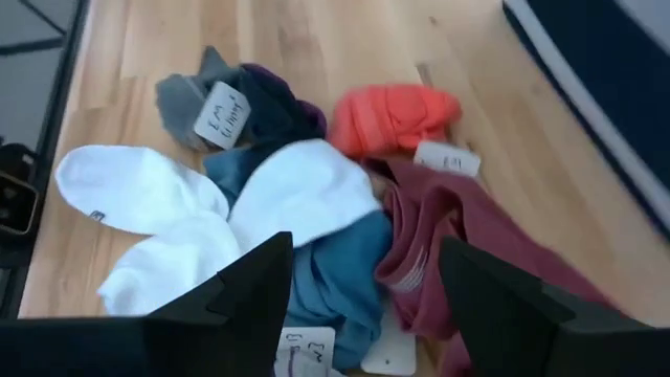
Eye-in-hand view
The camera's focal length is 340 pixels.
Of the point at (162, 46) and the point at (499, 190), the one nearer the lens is the point at (499, 190).
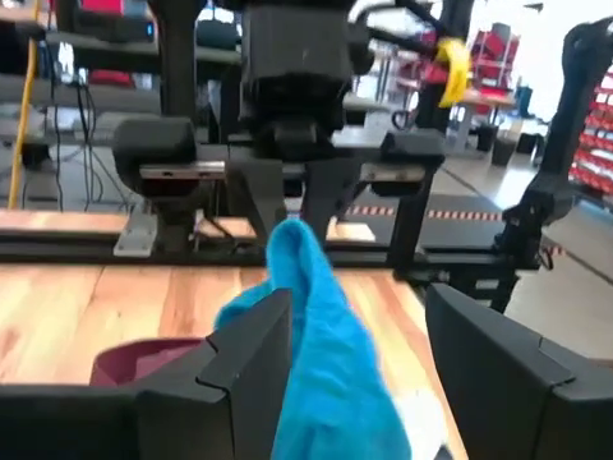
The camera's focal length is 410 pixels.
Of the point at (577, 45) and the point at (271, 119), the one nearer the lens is the point at (271, 119).
